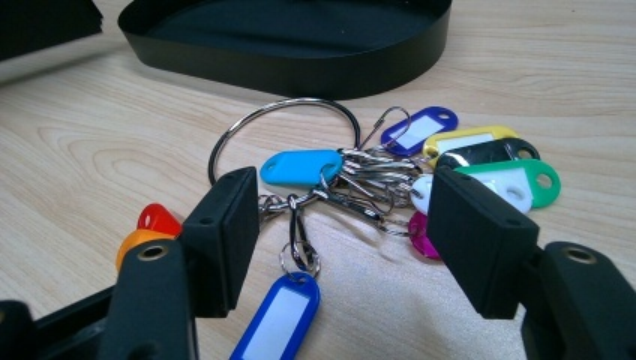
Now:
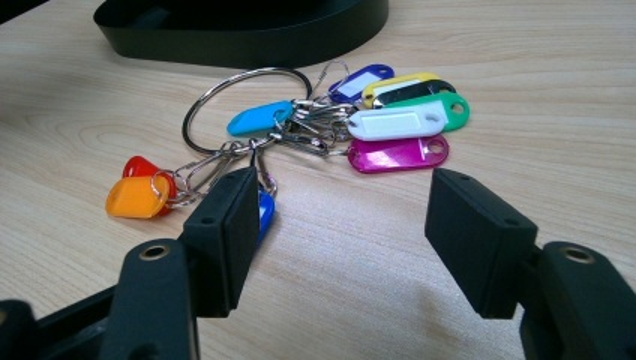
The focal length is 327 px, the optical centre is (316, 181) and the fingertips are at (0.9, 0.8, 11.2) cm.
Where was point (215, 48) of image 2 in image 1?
[249, 70]
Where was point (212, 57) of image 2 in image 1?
[244, 78]
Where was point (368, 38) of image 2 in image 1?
[423, 71]
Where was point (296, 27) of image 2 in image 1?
[345, 57]
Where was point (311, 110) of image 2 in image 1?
[362, 163]
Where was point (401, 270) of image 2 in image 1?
out of view
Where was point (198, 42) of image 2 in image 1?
[231, 62]
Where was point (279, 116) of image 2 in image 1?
[327, 172]
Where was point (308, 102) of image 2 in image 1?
[359, 153]
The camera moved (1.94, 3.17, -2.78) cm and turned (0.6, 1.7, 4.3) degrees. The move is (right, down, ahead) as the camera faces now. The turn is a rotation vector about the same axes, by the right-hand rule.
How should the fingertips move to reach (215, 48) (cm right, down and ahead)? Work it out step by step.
In image 1: (249, 70)
Lens distortion: small
Corrected for the turn = (249, 70) rotated by (-0.6, -1.7, -4.3) degrees = (231, 79)
Parallax in y = 79 - 48 = 31 px
Pixels from centre = 79 - 181 = -102 px
Depth = (focal length * move down - pixels from centre * move ahead) / parallax = (327 * 3.17 - (-102) * (-2.78)) / 31 = (1036.59 - 283.56) / 31 = 753.03 / 31 = 24.3 cm
Right of the camera = (x - centre x) * depth / focal length = (215 - 316) * 24.3 / 327 = -7.5 cm
Down from the camera = (y - centre y) * depth / focal length = (48 - 181) * 24.3 / 327 = -9.9 cm
From the fingertips = (right, down, depth) - fingertips = (-7.5, -9.9, 24.3) - (0.9, 0.8, 11.2) = (-8.4, -10.7, 13.1) cm
Would the fingertips close on that exact spot? no
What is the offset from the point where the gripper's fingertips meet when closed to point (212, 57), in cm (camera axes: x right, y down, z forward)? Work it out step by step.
In image 1: (244, 78)
Lens distortion: small
Corrected for the turn = (244, 78) rotated by (-0.6, -1.7, -4.3) degrees = (227, 87)
Parallax in y = 87 - 57 = 30 px
Pixels from centre = 87 - 181 = -94 px
Depth = (focal length * move down - pixels from centre * move ahead) / parallax = (327 * 3.17 - (-94) * (-2.78)) / 30 = (1036.59 - 261.32) / 30 = 775.27 / 30 = 25.8 cm
Right of the camera = (x - centre x) * depth / focal length = (212 - 316) * 25.8 / 327 = -8.2 cm
Down from the camera = (y - centre y) * depth / focal length = (57 - 181) * 25.8 / 327 = -9.8 cm
From the fingertips = (right, down, depth) - fingertips = (-8.2, -9.8, 25.8) - (0.9, 0.8, 11.2) = (-9.1, -10.6, 14.6) cm
Would the fingertips close on that exact spot? no
